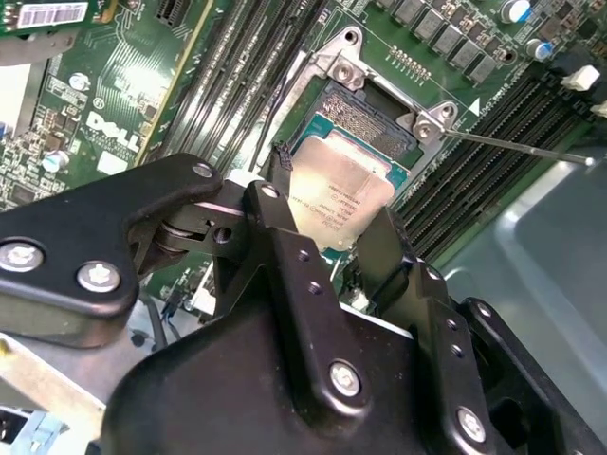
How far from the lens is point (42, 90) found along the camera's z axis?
6.87 inches

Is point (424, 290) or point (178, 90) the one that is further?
point (178, 90)

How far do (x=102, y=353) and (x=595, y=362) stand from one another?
156 millimetres

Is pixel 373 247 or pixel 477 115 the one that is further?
pixel 477 115

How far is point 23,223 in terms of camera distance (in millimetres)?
65

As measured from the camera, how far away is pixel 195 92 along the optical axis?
17.0 cm

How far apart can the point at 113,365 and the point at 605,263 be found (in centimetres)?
17.4

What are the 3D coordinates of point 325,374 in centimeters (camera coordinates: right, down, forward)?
(0.4, 2.5, 6.2)

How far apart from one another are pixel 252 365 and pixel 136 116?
155 mm

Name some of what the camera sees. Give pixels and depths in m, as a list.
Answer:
- open socket (364, 105): 0.171 m
- cpu (342, 191): 0.153 m

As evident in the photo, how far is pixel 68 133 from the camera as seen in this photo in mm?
185

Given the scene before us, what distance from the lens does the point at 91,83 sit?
6.79 inches

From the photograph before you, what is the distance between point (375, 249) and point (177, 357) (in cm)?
10.2

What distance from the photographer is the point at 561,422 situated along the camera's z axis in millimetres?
84

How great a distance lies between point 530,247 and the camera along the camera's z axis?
18.1 cm

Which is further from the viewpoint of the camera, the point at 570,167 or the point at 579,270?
the point at 570,167

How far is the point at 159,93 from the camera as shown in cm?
17.5

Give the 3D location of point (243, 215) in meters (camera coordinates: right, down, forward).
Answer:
(-0.017, -0.003, 0.109)
